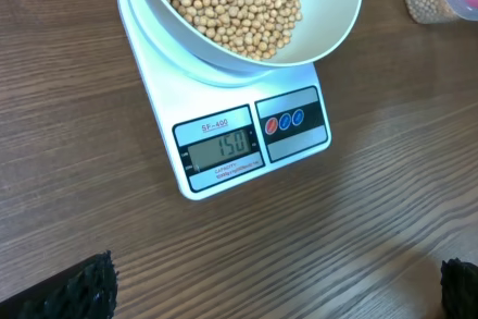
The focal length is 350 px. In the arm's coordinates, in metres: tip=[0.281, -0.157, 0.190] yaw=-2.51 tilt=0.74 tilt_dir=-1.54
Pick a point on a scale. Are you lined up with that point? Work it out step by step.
Scale: at (241, 121)
Spot straight below the gripper: (164, 224)
Gap right in the image ~ 0.054 m
Gap up in the image ~ 0.084 m
Image right, in the arm's axes = (cos(yaw), sin(yaw)) = (cos(-2.51), sin(-2.51)) = (-0.807, -0.590)
Image up, in the arm's axes = (-sin(yaw), cos(yaw)) = (0.590, -0.807)
Move = gap right * image right + gap up * image up = 0.054 * (-0.807, -0.590) + 0.084 * (0.590, -0.807) = (0.006, -0.100) m
Goal = tip + move = (0.281, -0.157) + (0.006, -0.100) = (0.287, -0.257) m
Distance to move = sqrt(0.006**2 + (-0.100)**2) = 0.100 m
Lined up (within 0.02 m)? 0.100 >= 0.02, so no
